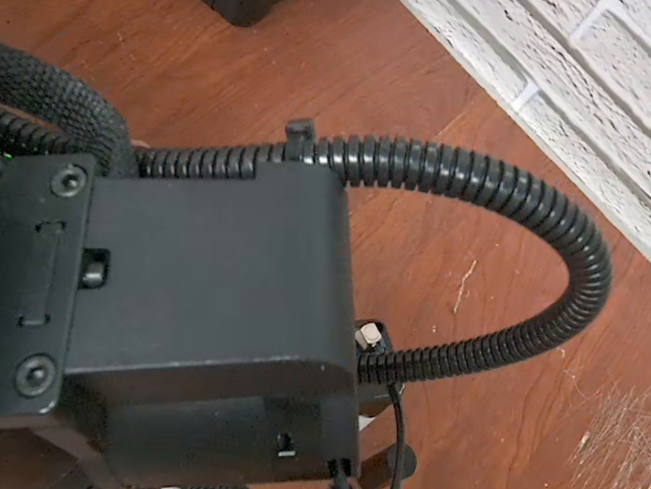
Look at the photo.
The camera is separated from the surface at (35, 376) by 0.098 metres.
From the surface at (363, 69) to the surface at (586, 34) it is 0.198 metres.
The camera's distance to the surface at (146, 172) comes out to 0.130 metres.
